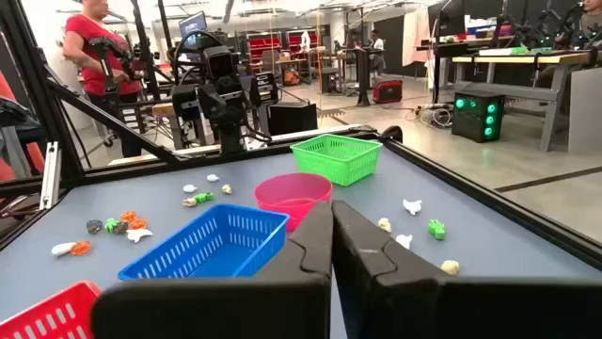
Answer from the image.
How far is the surface at x=390, y=73 to the surface at x=292, y=69 in m? Answer in JSON.
=> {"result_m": 1.35}
Range to the surface at x=586, y=82 in m? Answer in JSON.
=> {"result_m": 2.42}
Which is the closer of the two, the surface at x=390, y=73 or the surface at x=524, y=143? Answer in JSON.
=> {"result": "surface at x=524, y=143"}
Of the two, the surface at x=292, y=38 and the surface at x=57, y=232, which is closest to the camera? Answer in JSON.
=> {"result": "surface at x=57, y=232"}
Looking at this photo, what's the depth of the surface at x=563, y=94 in m? Answer in JSON.
=> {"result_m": 2.72}
